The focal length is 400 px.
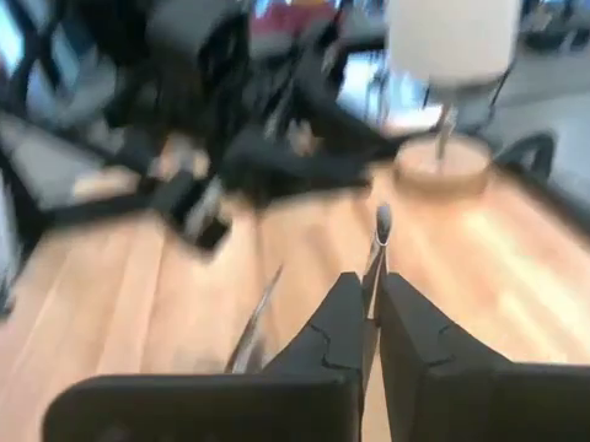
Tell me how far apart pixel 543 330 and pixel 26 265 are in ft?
2.149

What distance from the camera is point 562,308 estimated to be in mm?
375

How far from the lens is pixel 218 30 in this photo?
0.219m

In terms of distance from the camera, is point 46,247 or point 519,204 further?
point 46,247

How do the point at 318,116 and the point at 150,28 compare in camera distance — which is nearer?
the point at 150,28

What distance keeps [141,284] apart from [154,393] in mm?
515

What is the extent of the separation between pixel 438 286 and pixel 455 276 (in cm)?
2.6

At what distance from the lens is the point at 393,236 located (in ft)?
1.676

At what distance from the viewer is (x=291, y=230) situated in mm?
556

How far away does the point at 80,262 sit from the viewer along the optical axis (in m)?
0.576

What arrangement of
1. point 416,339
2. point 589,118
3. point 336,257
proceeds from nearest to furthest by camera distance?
point 416,339 → point 336,257 → point 589,118

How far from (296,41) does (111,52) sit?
11.9 centimetres

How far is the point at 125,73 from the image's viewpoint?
0.281 m

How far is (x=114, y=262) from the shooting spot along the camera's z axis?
22.16 inches

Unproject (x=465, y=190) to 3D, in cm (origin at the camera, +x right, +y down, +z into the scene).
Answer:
(24.4, -4.3, 55.3)

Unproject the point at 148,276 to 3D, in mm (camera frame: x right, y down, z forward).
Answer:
(-186, 71, 524)

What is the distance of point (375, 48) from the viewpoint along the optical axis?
90.7 centimetres

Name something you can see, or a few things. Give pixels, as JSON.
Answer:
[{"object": "thin black brush", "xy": [374, 263]}]
